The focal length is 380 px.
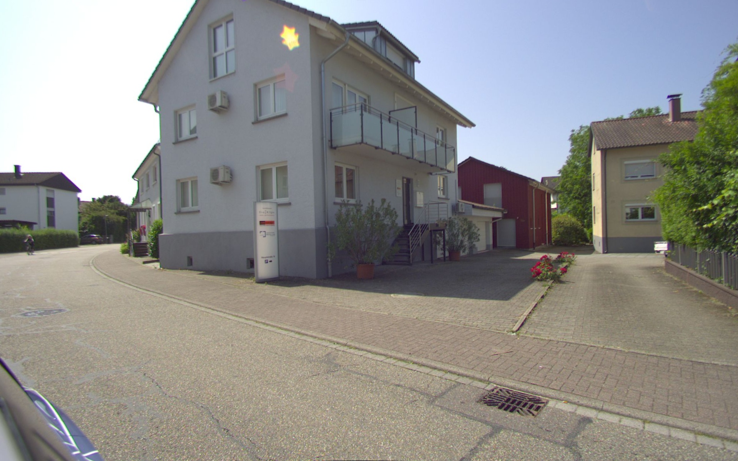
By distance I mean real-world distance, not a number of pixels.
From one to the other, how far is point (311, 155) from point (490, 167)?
72.9ft

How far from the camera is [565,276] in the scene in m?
11.9

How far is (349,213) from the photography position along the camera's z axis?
1078 centimetres

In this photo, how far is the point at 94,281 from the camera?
14698 millimetres

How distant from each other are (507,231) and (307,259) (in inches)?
892

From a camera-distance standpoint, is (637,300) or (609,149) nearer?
(637,300)

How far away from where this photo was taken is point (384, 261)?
10738mm

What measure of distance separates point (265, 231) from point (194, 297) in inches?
104

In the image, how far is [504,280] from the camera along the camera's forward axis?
36.5 feet

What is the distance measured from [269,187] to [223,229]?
93.2 inches

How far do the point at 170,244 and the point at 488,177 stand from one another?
78.1 ft

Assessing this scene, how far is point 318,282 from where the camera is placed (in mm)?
11326

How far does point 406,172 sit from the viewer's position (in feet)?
55.2

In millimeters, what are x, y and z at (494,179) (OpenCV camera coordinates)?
(10354, -3803, 30393)

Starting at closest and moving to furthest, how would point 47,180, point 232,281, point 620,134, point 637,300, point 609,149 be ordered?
point 637,300, point 232,281, point 609,149, point 620,134, point 47,180

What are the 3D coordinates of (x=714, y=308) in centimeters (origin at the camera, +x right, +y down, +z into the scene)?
(620, 136, 677)

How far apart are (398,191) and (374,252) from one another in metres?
4.58

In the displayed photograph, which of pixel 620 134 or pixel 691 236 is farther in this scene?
pixel 620 134

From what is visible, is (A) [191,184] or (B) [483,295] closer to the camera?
(B) [483,295]

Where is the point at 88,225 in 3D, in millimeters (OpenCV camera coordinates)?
(-49923, -707, 69649)

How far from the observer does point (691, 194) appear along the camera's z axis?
739 cm

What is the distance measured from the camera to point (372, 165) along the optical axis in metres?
14.4

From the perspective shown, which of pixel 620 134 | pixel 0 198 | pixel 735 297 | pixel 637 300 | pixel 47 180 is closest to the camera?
pixel 735 297
